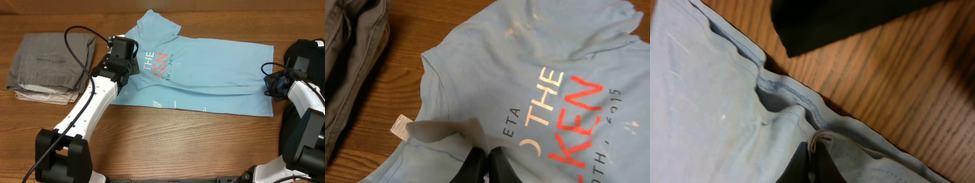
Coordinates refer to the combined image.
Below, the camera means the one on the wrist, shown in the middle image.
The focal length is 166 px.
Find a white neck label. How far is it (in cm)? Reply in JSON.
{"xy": [401, 126], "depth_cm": 22.6}
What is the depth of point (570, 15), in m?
0.272
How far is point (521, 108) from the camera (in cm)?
23.5
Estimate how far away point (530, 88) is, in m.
0.241
